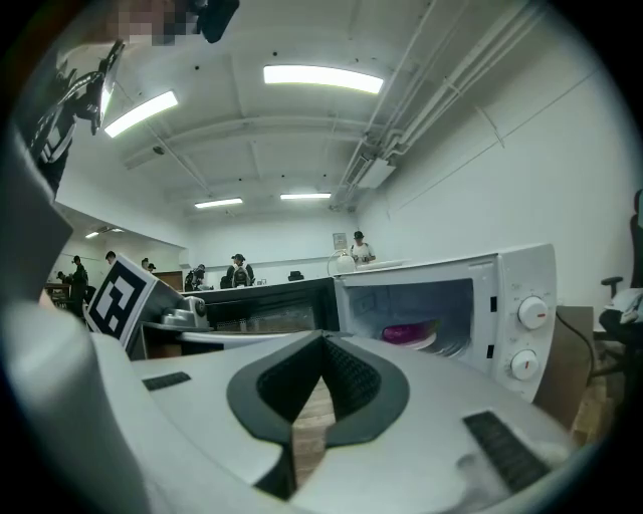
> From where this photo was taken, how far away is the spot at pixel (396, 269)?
0.3 m
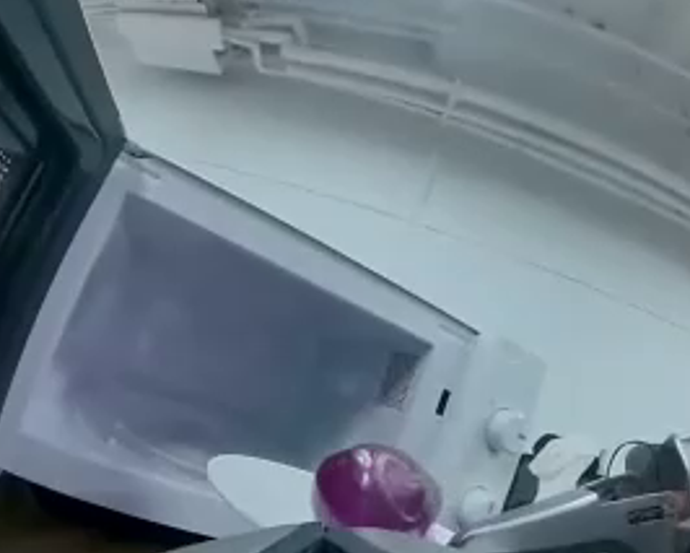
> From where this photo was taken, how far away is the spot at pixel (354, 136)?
2.8 m
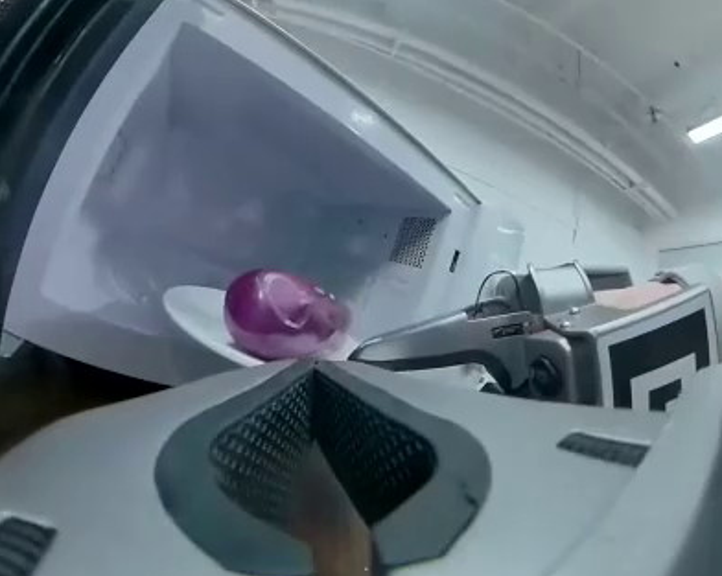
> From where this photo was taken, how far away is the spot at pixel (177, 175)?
0.3 m
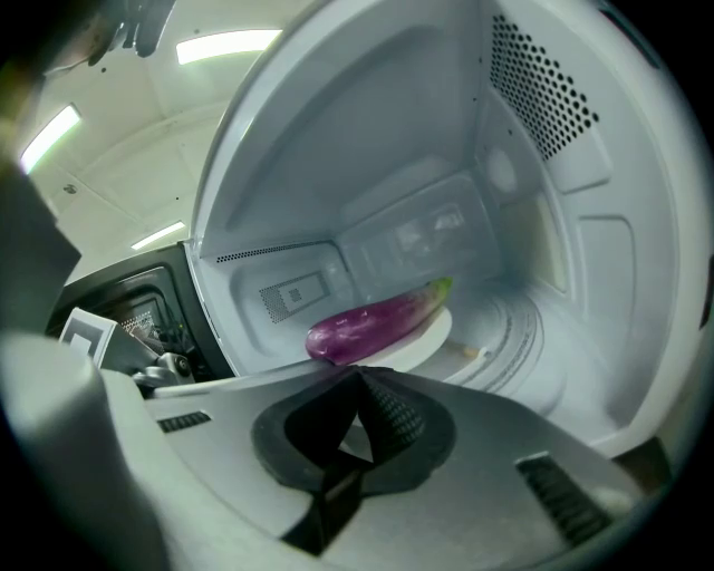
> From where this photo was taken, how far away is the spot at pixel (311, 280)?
0.3 m
